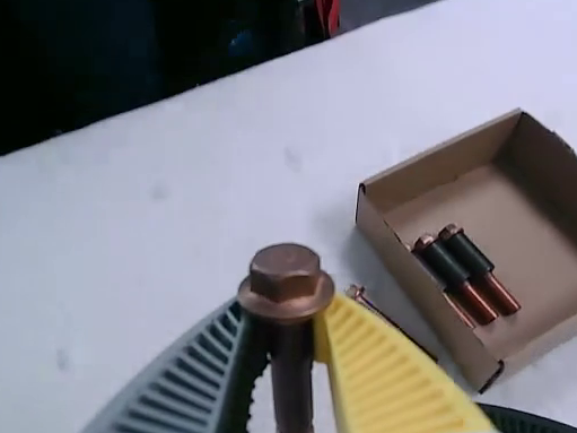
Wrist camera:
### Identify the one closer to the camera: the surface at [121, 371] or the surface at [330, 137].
the surface at [121, 371]

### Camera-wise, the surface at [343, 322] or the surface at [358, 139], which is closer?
the surface at [343, 322]

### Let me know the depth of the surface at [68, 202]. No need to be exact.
425 millimetres

